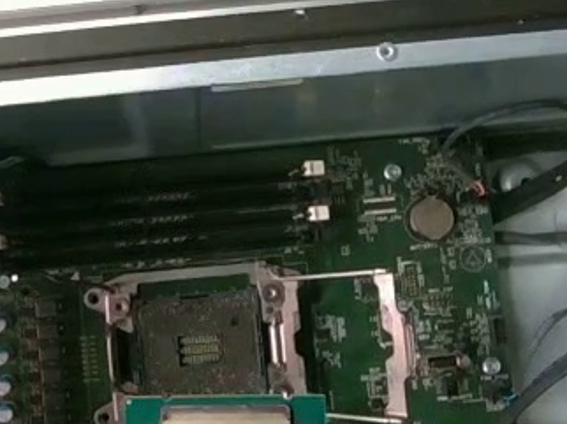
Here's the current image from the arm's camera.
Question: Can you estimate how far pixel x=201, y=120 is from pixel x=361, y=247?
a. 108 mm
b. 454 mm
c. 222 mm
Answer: a. 108 mm

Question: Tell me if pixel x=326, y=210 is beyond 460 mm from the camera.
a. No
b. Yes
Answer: a. No

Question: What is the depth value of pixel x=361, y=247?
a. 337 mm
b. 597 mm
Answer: a. 337 mm

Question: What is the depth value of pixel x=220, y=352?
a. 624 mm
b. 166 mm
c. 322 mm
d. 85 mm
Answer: c. 322 mm

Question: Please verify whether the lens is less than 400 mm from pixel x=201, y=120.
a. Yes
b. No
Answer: a. Yes

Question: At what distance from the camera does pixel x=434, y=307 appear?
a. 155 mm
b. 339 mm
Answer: b. 339 mm

